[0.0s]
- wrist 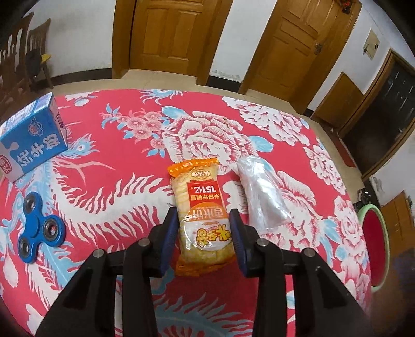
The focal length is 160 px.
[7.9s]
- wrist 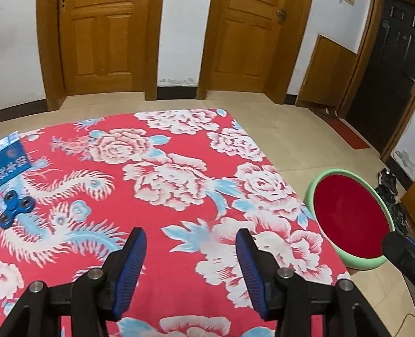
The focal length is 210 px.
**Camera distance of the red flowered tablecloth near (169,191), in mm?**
302

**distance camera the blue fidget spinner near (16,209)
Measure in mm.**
213

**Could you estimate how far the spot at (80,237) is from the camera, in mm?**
221

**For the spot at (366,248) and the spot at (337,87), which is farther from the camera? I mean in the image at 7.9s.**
spot at (337,87)

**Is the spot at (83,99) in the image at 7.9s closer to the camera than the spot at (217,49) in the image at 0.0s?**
No.

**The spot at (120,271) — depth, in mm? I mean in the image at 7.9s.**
75

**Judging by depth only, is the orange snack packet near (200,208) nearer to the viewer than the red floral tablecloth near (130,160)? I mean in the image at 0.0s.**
Yes.

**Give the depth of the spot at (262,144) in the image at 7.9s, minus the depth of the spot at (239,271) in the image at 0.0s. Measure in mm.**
1376

